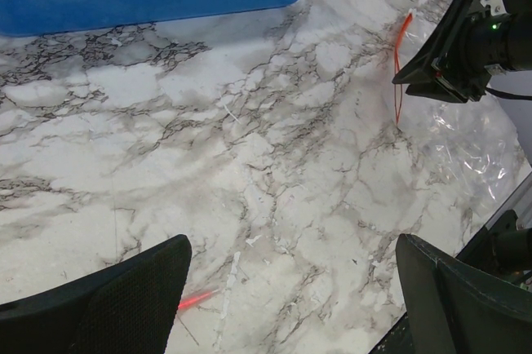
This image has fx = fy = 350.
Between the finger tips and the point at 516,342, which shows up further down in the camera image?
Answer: The point at 516,342.
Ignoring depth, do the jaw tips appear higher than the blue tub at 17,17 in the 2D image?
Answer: No.
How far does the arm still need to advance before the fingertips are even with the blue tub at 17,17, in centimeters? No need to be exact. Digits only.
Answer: 19
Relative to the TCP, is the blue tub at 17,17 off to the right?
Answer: No.
